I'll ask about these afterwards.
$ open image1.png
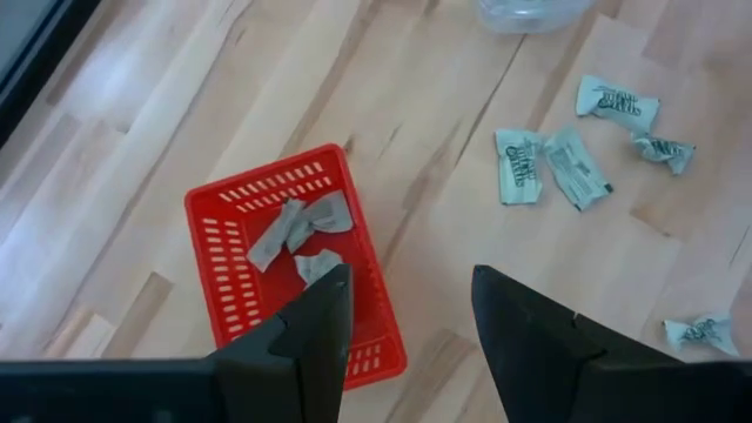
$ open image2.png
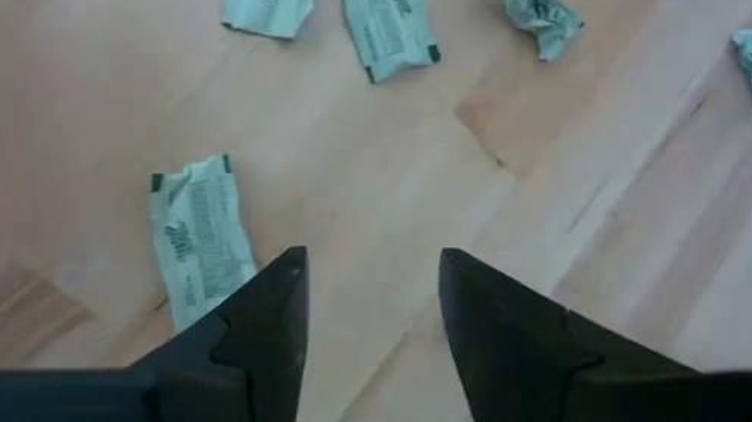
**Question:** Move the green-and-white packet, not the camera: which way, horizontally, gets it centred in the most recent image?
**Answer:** right

